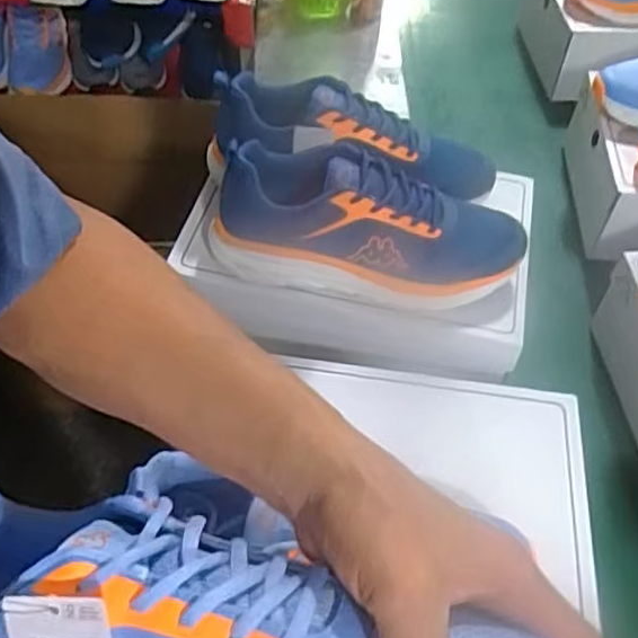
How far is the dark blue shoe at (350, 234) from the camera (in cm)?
67.0
